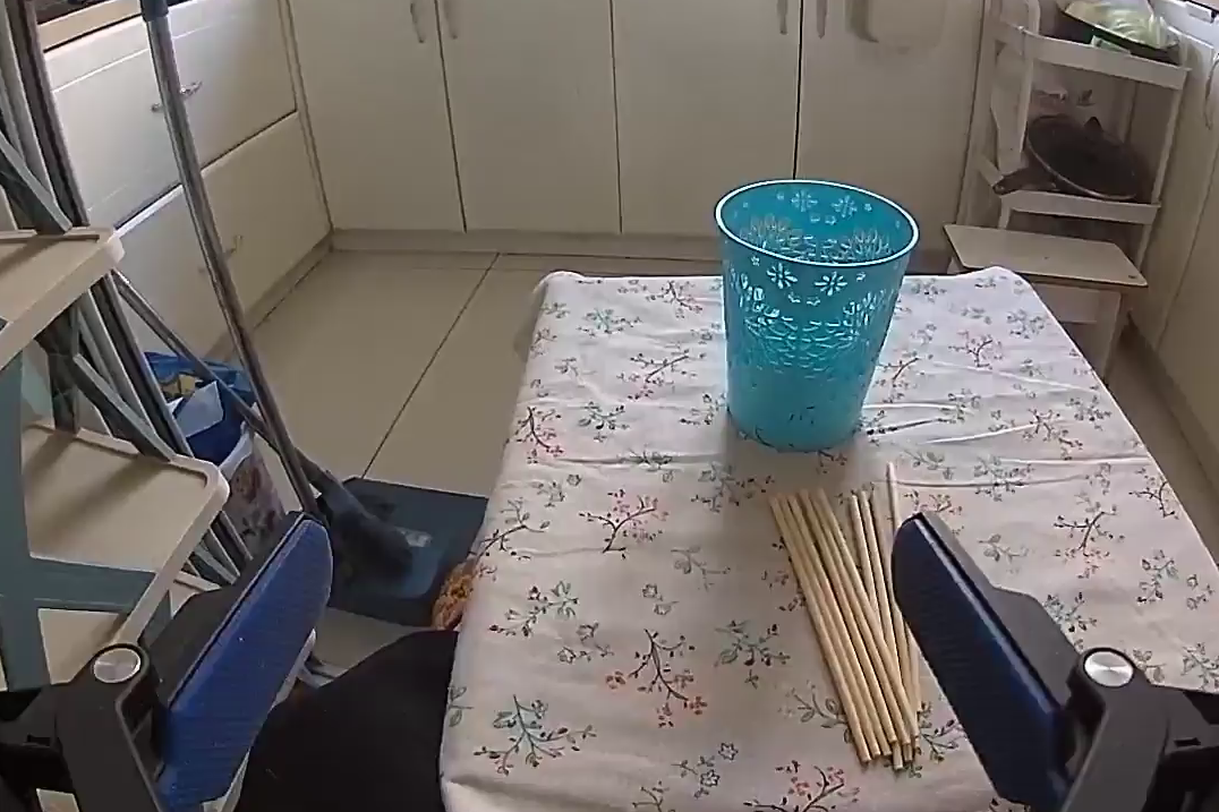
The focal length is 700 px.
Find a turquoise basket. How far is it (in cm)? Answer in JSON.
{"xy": [778, 366], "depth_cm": 44.6}
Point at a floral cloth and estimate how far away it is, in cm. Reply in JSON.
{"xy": [640, 693], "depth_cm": 33.1}
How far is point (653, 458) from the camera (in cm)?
48.9
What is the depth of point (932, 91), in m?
1.246
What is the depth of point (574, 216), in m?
1.567
